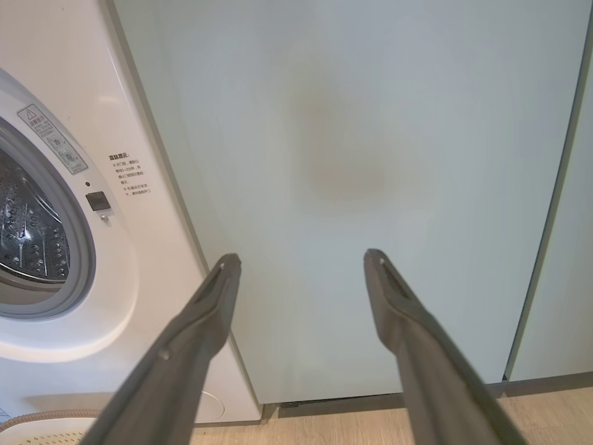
Any idea how far the surface at (163, 30) is from the surface at (491, 133)? In millimetres, please. Just the number. -> 330
What's the range from the camera to the surface at (314, 75)? In millimetres, please. Just the number. -> 276
Find the depth of the surface at (517, 93). In millimetres, please. Just the number. -> 282
Find the distance between the surface at (218, 21) and the camera. In millimetres, please. Just the number. -> 257
